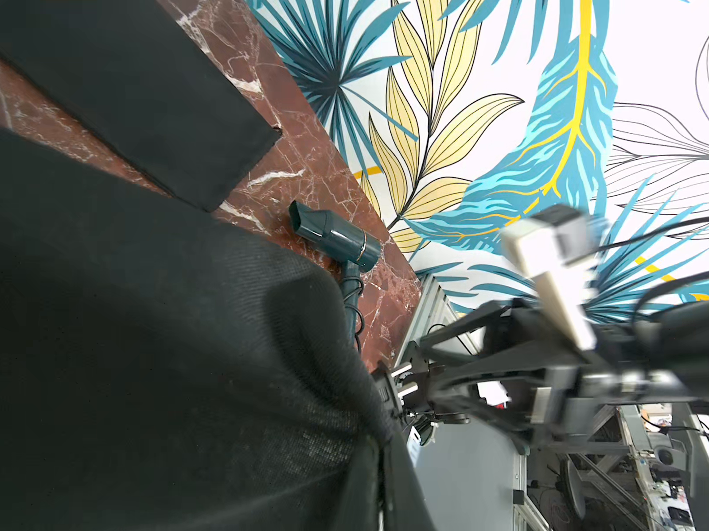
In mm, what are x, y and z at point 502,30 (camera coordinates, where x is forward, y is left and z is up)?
(460, -240, 356)

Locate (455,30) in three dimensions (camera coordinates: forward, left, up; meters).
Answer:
(0.490, -0.173, 0.373)

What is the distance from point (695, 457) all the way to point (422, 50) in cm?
87.9

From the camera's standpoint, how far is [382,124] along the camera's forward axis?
63.0cm

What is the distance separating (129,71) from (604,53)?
0.649 metres

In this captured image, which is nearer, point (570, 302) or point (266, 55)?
point (570, 302)

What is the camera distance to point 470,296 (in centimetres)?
75.6

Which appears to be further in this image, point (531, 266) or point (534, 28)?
point (534, 28)

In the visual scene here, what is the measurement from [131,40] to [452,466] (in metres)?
0.814

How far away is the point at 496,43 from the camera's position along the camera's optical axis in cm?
47.2

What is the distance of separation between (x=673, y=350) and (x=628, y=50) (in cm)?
45.9

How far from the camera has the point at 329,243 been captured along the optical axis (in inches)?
18.48

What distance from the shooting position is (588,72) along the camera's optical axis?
1.430 feet

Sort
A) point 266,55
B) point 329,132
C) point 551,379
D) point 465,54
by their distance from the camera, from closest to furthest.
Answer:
point 551,379 < point 465,54 < point 266,55 < point 329,132

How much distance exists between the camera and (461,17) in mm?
478

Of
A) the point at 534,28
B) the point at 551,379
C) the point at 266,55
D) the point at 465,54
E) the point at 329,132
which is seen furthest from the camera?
the point at 329,132

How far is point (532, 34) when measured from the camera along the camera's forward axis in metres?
0.445

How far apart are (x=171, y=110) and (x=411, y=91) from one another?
0.405 meters

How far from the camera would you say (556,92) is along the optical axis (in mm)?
466

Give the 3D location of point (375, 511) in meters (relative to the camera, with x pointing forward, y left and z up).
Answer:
(0.063, -0.005, -0.048)

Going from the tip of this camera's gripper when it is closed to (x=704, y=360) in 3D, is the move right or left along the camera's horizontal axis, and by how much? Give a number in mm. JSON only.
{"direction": "right", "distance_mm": 201}

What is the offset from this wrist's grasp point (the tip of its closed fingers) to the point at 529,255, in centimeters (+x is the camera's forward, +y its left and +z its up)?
(8.5, -10.3, 5.6)

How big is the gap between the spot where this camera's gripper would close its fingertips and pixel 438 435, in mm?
585

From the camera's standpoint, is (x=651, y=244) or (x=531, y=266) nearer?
(x=531, y=266)

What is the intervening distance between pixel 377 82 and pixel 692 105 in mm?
508

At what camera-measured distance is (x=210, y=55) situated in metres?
0.479

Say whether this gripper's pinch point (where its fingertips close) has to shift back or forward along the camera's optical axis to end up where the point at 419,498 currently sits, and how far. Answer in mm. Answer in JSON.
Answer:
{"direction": "back", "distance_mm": 31}
